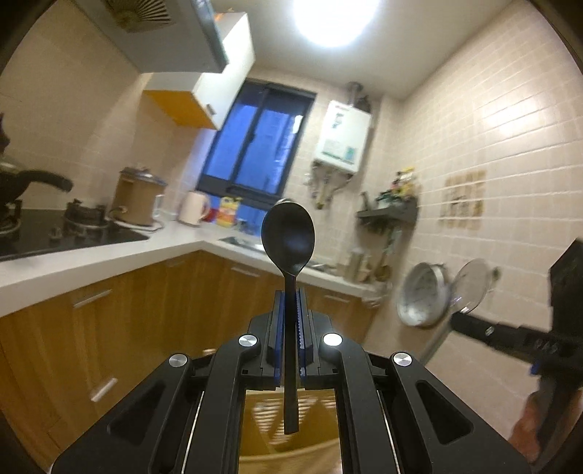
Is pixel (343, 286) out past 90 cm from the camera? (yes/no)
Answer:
Yes
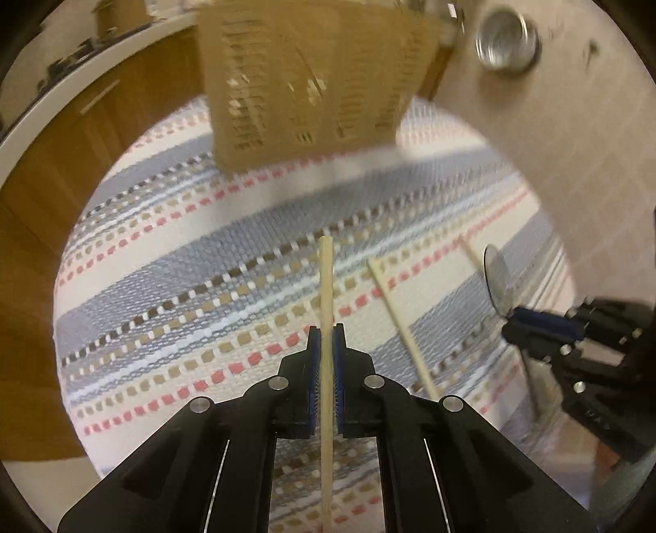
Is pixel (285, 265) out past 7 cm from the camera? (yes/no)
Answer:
Yes
